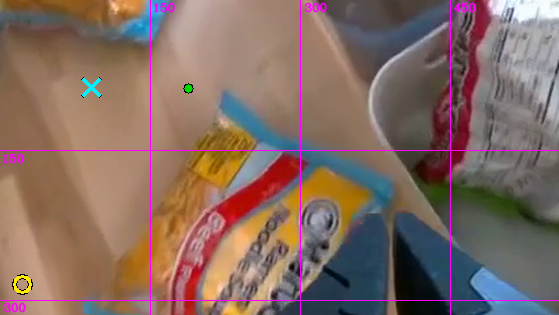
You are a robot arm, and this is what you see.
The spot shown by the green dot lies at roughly 310 mm from the camera.
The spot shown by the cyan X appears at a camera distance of 329 mm.
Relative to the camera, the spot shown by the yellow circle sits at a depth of 310 mm.
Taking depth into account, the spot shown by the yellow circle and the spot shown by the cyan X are 133 mm apart.
